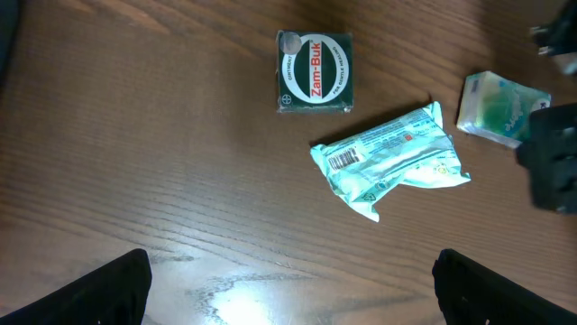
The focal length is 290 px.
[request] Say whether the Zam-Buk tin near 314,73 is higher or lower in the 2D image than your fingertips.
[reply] higher
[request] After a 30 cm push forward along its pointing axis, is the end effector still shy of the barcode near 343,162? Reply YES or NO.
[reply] NO
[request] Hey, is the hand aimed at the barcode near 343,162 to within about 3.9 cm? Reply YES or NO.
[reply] NO
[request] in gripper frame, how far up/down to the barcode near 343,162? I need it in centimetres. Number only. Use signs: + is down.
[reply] 3.4
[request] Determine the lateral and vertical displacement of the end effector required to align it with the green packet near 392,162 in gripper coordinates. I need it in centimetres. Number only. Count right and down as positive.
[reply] [8.3, 3.2]
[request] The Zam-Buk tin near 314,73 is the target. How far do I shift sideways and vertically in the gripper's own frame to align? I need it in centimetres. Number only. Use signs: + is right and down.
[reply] [1.9, -3.3]
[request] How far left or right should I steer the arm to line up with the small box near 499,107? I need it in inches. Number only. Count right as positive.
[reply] 7.3
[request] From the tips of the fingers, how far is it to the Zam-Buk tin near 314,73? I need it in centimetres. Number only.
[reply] 18.0
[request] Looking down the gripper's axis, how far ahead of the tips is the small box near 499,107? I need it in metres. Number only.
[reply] 0.184
